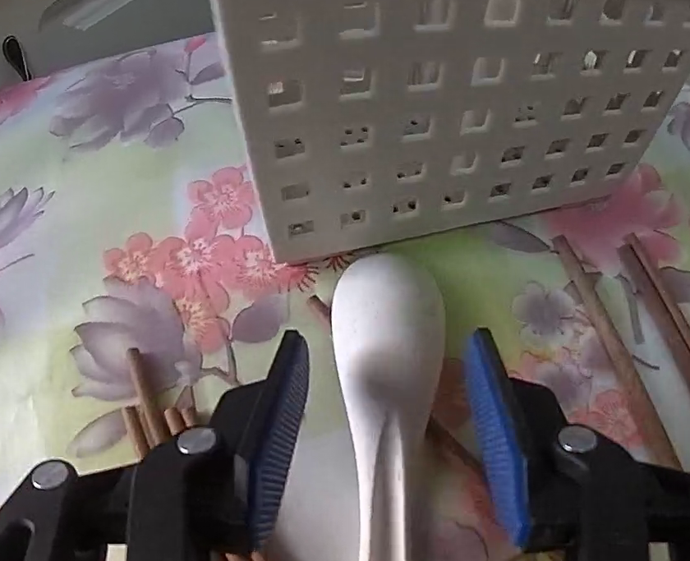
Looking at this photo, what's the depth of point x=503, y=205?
17.1 centimeters
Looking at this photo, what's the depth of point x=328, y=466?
14.3 centimeters
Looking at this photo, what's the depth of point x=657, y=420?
14.1 centimeters
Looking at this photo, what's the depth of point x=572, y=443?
7.6 centimeters
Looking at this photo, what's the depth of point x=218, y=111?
21.5 centimeters
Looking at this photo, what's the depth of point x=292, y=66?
10.2 centimeters
